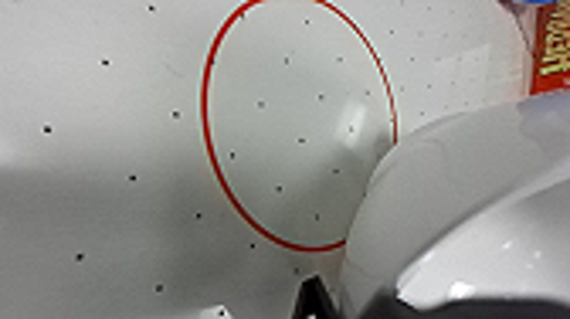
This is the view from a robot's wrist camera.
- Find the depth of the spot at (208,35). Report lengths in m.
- 0.120 metres
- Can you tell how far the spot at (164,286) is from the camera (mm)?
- 107 millimetres
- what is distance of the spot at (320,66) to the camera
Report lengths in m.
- 0.154 metres
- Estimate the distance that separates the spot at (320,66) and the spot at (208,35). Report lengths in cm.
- 5.8 centimetres
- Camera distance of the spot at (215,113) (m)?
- 0.120 metres
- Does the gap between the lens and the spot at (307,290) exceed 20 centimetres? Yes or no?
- no
